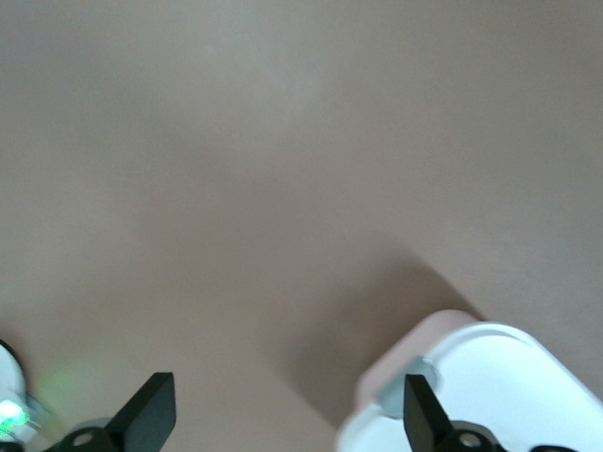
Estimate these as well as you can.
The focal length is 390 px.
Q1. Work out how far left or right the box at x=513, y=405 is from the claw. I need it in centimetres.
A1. right by 20.1cm

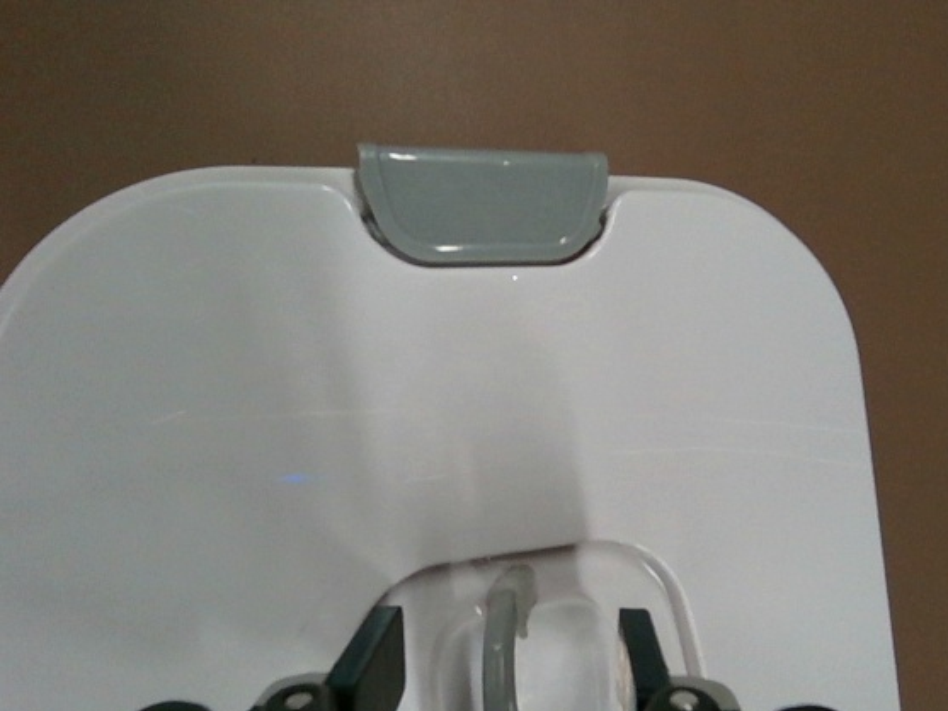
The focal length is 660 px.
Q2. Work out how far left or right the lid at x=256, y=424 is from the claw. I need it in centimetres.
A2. left by 6.1cm

